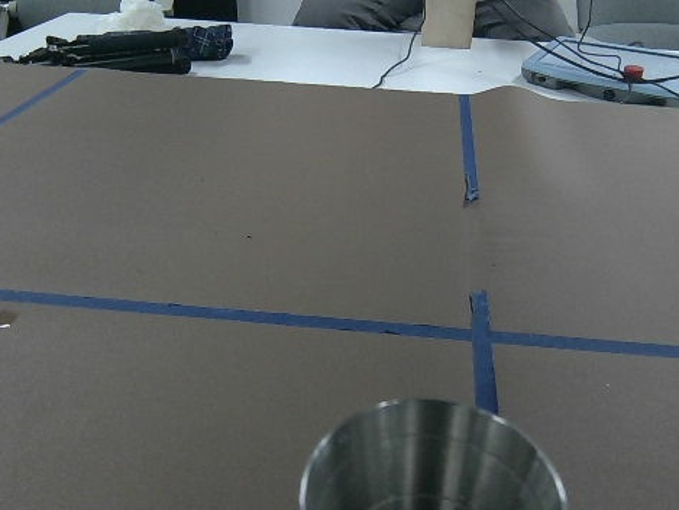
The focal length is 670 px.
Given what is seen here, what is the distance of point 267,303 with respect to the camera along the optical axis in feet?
1.22

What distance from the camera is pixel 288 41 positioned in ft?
4.14

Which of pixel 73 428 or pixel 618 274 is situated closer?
pixel 73 428

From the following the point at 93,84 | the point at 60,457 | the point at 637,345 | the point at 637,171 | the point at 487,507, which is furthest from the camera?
the point at 93,84

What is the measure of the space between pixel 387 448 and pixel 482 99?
0.57m

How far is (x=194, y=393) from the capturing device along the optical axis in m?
0.31

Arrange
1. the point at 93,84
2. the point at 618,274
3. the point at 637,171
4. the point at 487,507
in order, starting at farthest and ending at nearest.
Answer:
the point at 93,84
the point at 637,171
the point at 618,274
the point at 487,507

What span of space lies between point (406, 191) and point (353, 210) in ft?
0.17

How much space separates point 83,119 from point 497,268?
15.69 inches

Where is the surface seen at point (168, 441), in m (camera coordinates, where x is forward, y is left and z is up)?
(0.287, 0.071, -0.078)

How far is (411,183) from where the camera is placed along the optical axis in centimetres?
50.4

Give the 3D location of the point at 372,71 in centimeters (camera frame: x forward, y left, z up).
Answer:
(111.0, -5.5, 30.2)

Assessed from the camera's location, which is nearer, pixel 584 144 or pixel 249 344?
pixel 249 344

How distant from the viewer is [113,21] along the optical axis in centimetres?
121.2

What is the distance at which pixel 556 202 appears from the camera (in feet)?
1.58

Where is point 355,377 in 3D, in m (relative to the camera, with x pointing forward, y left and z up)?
(0.320, -0.008, -0.058)

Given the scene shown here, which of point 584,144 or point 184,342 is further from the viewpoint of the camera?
point 584,144

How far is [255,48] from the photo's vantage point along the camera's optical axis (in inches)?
47.84

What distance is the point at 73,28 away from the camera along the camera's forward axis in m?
1.28

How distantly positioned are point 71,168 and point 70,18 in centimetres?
99.3

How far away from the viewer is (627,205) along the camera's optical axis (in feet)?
1.57

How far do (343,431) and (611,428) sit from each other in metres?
0.19

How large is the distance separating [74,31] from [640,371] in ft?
4.04
